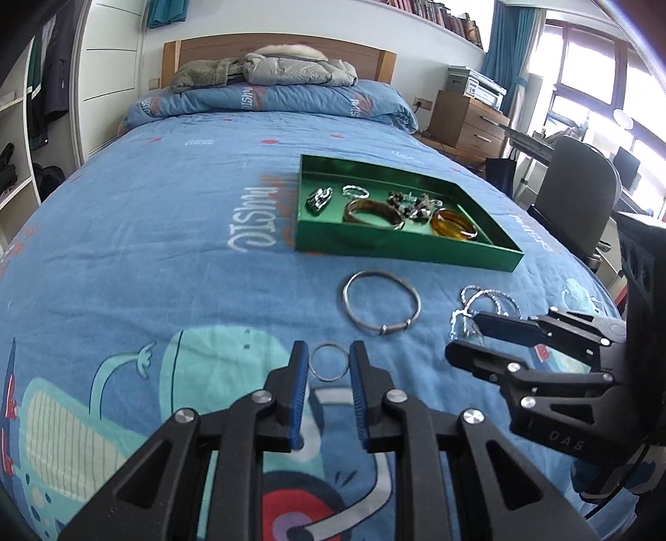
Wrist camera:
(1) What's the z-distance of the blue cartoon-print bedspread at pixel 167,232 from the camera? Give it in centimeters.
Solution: 24.2
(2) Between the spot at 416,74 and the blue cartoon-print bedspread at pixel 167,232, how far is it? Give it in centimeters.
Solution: 207.9
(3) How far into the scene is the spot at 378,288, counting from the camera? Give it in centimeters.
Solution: 23.1
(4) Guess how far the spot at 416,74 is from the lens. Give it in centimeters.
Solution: 139.1
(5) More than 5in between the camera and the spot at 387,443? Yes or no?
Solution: no
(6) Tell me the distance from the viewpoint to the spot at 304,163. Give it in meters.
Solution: 0.390
